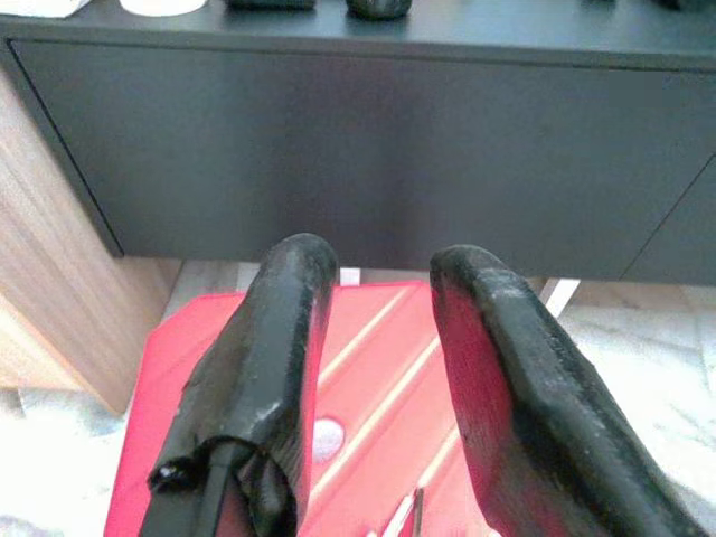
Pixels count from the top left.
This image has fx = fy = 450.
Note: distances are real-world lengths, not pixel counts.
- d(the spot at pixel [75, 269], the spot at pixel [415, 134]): 0.46 m
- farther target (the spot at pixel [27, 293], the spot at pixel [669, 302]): the spot at pixel [669, 302]
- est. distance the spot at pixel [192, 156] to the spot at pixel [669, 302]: 0.93 m
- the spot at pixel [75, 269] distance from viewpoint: 0.58 m
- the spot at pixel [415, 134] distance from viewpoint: 0.49 m
